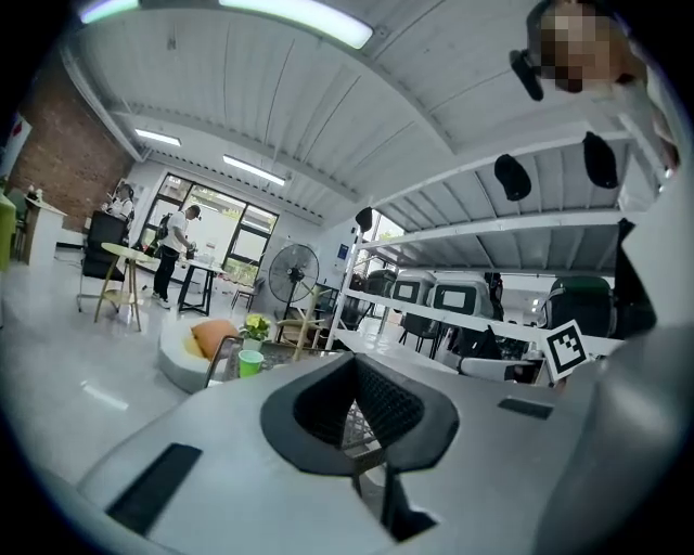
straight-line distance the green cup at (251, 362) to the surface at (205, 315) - 2.59 metres
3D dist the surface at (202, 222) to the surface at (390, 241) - 4.64 metres
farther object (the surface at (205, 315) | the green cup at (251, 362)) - the surface at (205, 315)
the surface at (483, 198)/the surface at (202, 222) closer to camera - the surface at (483, 198)
